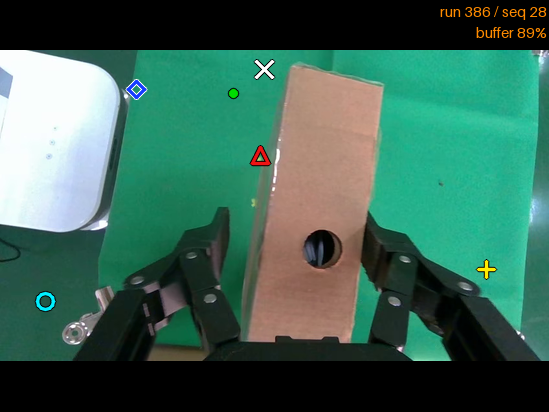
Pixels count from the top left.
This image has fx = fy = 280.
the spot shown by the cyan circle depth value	17.0 in
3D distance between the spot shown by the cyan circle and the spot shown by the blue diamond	13.8 in
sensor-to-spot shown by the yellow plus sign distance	15.2 in
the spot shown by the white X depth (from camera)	15.0 in
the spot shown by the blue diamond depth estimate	14.7 in
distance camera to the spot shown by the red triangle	14.8 in
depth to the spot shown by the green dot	14.9 in
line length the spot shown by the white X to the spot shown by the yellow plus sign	16.2 in
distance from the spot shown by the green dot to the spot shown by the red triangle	3.6 in
